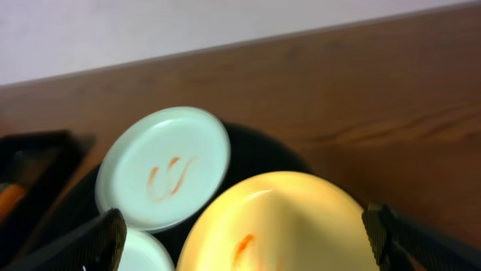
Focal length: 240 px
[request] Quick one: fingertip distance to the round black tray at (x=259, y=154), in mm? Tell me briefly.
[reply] 226 mm.
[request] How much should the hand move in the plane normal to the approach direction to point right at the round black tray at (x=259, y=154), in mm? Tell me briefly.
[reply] Move the gripper 26 mm right and 85 mm down.
